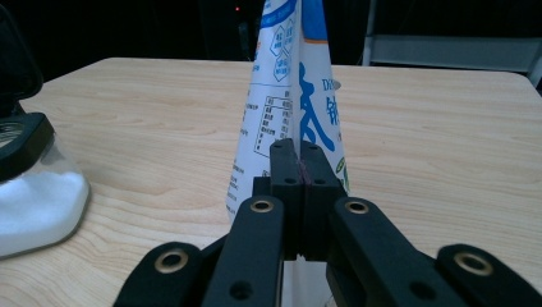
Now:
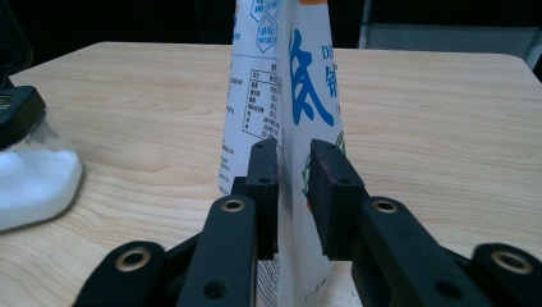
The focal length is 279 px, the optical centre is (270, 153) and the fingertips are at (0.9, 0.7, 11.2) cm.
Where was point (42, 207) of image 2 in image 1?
[49, 232]
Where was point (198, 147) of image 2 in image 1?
[203, 169]
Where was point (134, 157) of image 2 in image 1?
[139, 179]
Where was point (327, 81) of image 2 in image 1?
[328, 110]
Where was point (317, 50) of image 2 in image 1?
[319, 82]
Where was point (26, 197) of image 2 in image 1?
[33, 222]
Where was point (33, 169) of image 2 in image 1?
[40, 193]
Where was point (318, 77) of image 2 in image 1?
[320, 106]
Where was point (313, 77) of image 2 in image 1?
[315, 105]
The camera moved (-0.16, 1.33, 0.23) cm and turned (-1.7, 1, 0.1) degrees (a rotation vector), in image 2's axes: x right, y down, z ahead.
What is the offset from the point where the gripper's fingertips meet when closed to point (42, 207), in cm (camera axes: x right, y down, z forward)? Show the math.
Same point in image 1: (49, 232)
Lens distortion: small
Corrected for the turn = (49, 232) rotated by (1.7, -1, -0.1) degrees = (43, 225)
Disparity in y = 225 − 207 = 18 px
Pixels from centre = 225 − 153 = 72 px
Depth = (focal length × move down − pixels from centre × move ahead) ÷ disparity = (279 × 1.33 − 72 × 0.23) ÷ 18 = (371.07 − 16.56) ÷ 18 = 354.51 ÷ 18 = 19.7 cm
Right of the camera ≈ -16.3 cm
Down from the camera ≈ 3.9 cm
From the fingertips = (right, down, depth) − fingertips = (-16.3, 3.9, 19.7) − (0.9, 0.7, 11.2) = (-17.2, 3.2, 8.5) cm
Would closing now pinch that exact spot? no
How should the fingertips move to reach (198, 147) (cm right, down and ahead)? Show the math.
Same point in image 1: (203, 169)
Lens distortion: small
Corrected for the turn = (203, 169) rotated by (1.7, -1, -0.1) degrees = (198, 161)
Disparity in y = 161 − 147 = 14 px
Pixels from centre = 161 − 153 = 8 px
Depth = (focal length × move down − pixels from centre × move ahead) ÷ disparity = (279 × 1.33 − 8 × 0.23) ÷ 14 = (371.07 − 1.84) ÷ 14 = 369.23 ÷ 14 = 26.4 cm
Right of the camera = (x − centre x) × depth ÷ focal length = (198 − 270) × 26.4 ÷ 279 = -6.8 cm
Down from the camera = (y − centre y) × depth ÷ focal length = (147 − 153) × 26.4 ÷ 279 = -0.6 cm
From the fingertips = (right, down, depth) − fingertips = (-6.8, -0.6, 26.4) − (0.9, 0.7, 11.2) = (-7.7, -1.3, 15.2) cm
Would closing now pinch that exact spot? no
